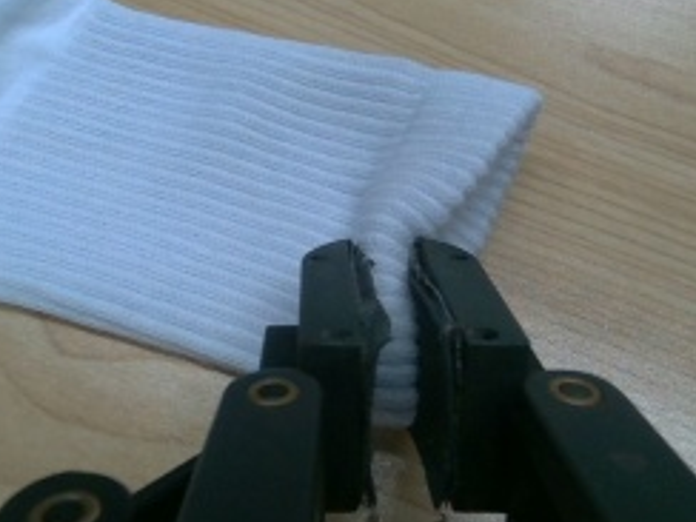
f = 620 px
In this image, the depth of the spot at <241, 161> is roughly 13.1 centimetres.
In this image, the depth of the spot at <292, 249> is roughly 12.2 centimetres.
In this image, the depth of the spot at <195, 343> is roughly 11.6 centimetres.
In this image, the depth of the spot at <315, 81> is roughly 13.6 centimetres.
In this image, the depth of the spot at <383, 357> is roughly 8.9 centimetres.
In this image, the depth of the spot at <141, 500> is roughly 6.1 centimetres.
